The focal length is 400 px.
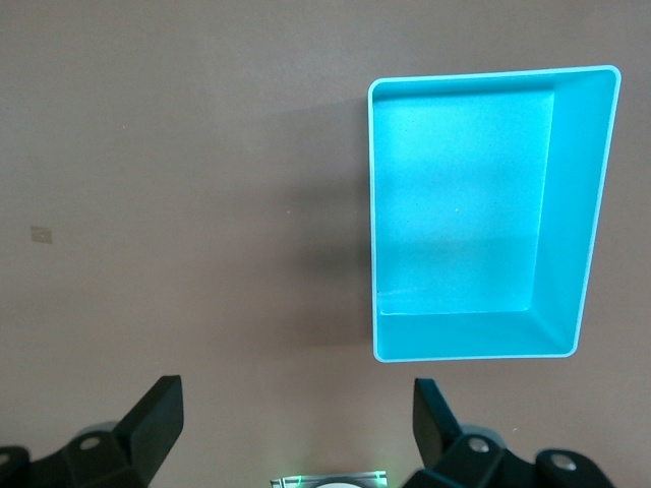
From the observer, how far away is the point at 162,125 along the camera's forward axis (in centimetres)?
49.9

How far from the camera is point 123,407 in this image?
63.4 centimetres

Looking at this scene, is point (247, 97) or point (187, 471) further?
point (187, 471)

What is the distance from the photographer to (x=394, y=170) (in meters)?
0.506

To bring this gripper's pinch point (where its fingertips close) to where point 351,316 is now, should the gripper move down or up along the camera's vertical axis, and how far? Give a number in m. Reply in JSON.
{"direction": "down", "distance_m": 0.043}

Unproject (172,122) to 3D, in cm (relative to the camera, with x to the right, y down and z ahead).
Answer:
(-19.8, -15.7, 49.8)

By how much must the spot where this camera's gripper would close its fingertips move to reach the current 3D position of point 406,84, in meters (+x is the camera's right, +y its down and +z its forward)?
(0.094, -0.231, 0.254)

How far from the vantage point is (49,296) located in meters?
0.578

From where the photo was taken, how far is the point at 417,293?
0.557m

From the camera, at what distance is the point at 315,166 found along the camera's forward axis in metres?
0.508

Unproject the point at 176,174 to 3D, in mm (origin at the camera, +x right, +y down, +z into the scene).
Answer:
(-200, -94, 517)

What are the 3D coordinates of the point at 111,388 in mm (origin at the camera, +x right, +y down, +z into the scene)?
(-346, 229, 624)

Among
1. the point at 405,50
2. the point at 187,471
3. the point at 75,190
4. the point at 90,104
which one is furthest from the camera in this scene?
the point at 187,471

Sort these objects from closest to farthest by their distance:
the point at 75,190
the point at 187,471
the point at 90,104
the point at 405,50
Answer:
the point at 405,50 < the point at 90,104 < the point at 75,190 < the point at 187,471

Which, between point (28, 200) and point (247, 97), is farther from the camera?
point (28, 200)

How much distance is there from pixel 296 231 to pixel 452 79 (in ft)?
0.865

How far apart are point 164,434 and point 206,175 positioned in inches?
16.78

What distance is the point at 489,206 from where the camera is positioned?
1.692 feet

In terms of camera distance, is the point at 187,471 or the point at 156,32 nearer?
the point at 156,32

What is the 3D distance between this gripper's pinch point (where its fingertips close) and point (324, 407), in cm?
49.7

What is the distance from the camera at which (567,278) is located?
0.467m

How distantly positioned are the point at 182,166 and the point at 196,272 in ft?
0.491

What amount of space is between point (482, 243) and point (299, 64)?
1.084 ft

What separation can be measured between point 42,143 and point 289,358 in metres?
0.447

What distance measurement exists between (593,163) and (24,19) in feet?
2.199

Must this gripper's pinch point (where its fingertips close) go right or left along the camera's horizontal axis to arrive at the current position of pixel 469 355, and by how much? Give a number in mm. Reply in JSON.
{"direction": "right", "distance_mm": 181}

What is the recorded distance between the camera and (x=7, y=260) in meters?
0.562
